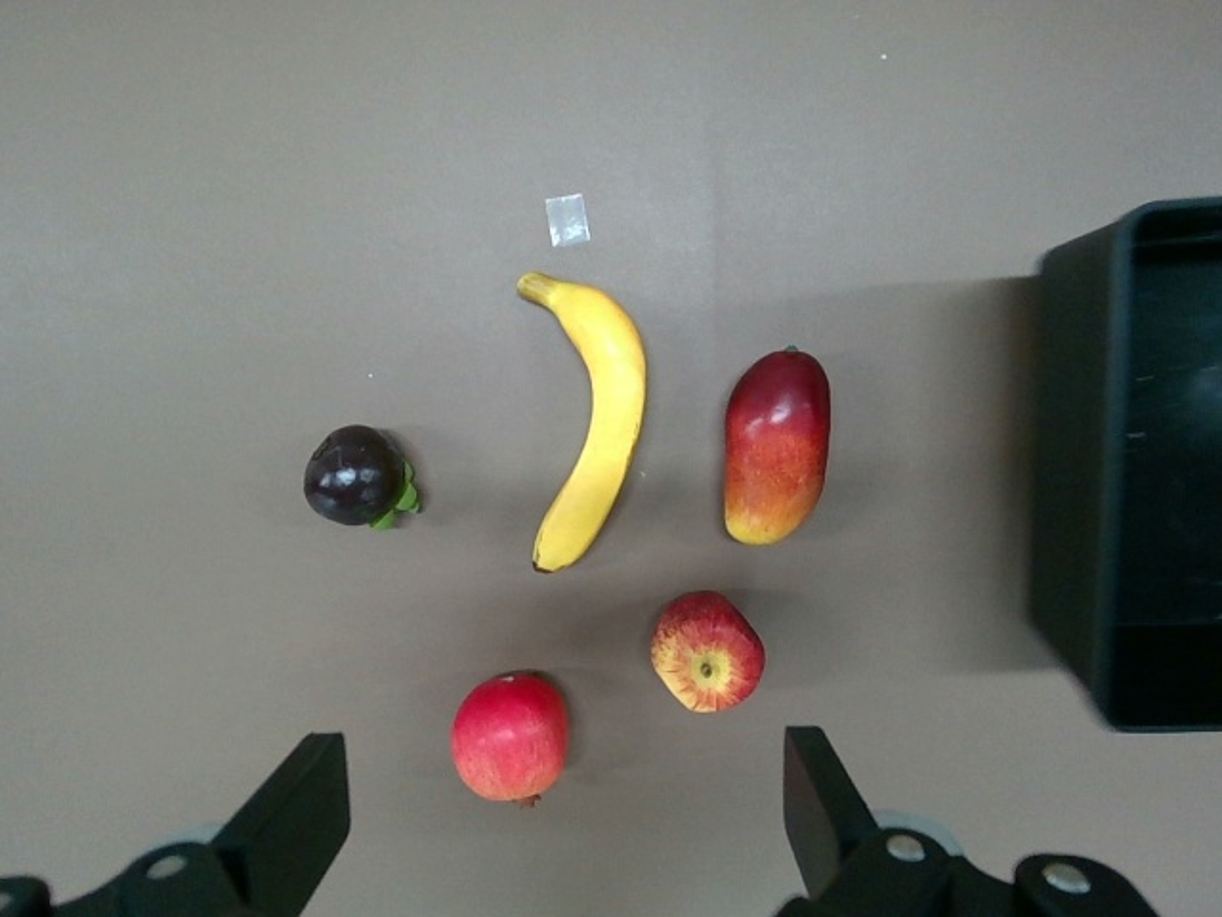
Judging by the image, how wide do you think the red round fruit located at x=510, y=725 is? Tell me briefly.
About 0.074 metres, judging by the image.
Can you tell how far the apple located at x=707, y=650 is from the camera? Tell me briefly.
Depth: 0.448 metres.
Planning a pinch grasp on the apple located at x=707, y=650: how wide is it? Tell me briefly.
Best guess: 0.062 metres.
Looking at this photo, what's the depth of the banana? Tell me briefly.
Estimated at 0.445 metres.
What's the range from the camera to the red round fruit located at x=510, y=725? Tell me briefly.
Close to 0.461 metres.
